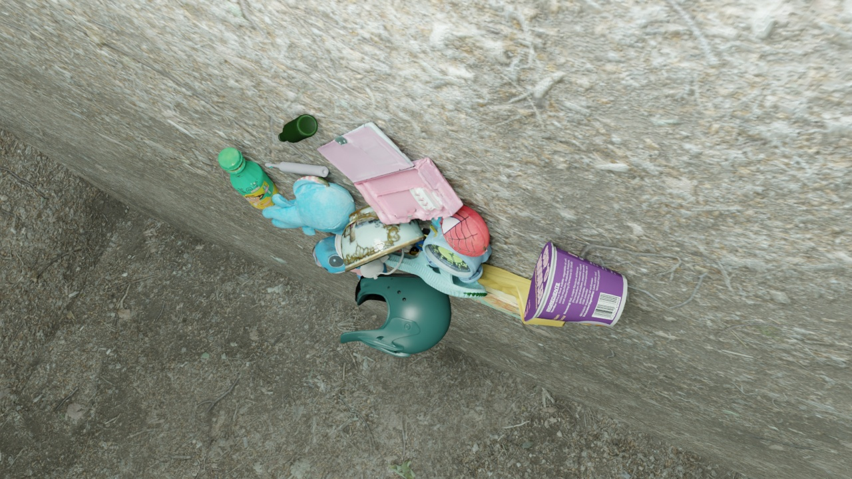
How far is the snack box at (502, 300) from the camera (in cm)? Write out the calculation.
Opposite edges: (474, 299), (521, 320)
True size across the view ≈ 11.4 cm
Size in the image = sqrt((521 - 474)^2 + (320 - 299)^2) = 51 px
Focal length ≈ 610 px
Depth = focal length * true size / size in the image = 610 * 11.4 / 51 = 136.4 cm
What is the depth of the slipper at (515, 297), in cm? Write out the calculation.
Opposite edges: (478, 281), (563, 321)
True size across the view ≈ 18.6 cm
Size in the image = sqrt((563 - 478)^2 + (321 - 281)^2) = 94 px
Depth = focal length * true size / size in the image = 610 * 18.6 / 94 = 120.7 cm
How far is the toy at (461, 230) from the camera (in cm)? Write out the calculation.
Opposite edges: (456, 212), (482, 254)
True size across the view ≈ 7.7 cm
Size in the image = sqrt((482 - 456)^2 + (254 - 212)^2) = 49 px
Depth = focal length * true size / size in the image = 610 * 7.7 / 49 = 95.9 cm
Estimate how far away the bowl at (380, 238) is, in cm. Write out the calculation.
Opposite edges: (337, 254), (417, 222)
True size across the view ≈ 15.4 cm
Size in the image = sqrt((417 - 337)^2 + (254 - 222)^2) = 86 px
Depth = focal length * true size / size in the image = 610 * 15.4 / 86 = 109.2 cm
